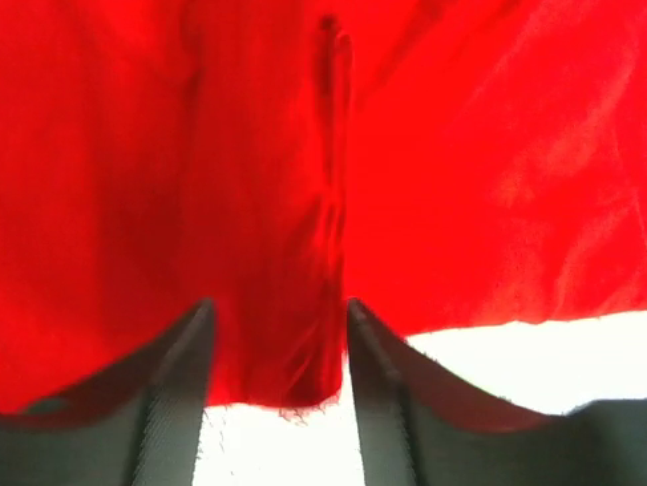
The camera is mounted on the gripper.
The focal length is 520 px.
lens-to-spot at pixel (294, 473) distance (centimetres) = 23
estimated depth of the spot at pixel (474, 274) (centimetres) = 24
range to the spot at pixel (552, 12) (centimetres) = 22
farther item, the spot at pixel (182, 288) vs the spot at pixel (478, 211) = spot at pixel (478, 211)
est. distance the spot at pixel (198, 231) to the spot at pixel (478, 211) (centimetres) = 13
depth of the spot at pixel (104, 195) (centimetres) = 16
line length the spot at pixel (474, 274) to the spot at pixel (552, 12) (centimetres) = 11
